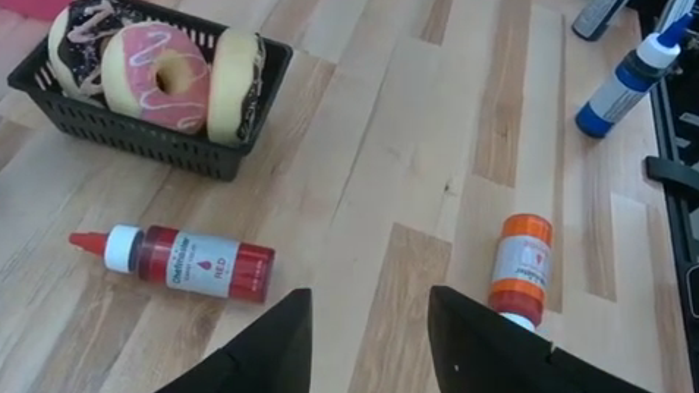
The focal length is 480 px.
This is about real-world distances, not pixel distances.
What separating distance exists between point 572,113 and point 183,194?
377 mm

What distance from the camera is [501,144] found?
0.43m

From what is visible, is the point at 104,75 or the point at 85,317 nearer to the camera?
the point at 85,317

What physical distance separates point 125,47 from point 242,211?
0.422ft

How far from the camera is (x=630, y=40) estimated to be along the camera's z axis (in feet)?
1.94

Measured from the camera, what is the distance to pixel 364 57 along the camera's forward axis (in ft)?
1.51

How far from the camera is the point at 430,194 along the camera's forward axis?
1.247ft

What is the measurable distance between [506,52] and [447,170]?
198 mm

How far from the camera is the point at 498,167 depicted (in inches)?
16.29

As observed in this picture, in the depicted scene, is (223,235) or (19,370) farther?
(223,235)

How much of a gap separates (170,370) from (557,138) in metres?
0.39

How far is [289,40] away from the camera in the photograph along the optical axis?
17.74 inches

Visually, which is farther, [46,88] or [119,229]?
[46,88]

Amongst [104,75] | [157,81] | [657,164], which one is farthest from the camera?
[657,164]

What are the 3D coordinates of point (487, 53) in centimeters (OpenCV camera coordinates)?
(14.3, -14.9, 50.9)

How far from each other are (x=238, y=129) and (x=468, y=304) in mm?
243

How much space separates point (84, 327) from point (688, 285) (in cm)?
42.9

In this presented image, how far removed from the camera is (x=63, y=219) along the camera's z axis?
30.0cm

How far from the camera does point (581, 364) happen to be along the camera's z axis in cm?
6.9

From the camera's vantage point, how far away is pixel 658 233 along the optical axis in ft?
1.35

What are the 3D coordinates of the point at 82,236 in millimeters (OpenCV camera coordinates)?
(-159, 24, 275)

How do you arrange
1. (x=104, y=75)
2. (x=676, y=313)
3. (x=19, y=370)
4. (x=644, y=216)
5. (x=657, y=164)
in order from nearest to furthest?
(x=19, y=370), (x=104, y=75), (x=676, y=313), (x=644, y=216), (x=657, y=164)

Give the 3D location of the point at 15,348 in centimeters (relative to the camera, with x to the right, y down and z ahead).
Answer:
(-18.6, 8.4, 25.0)
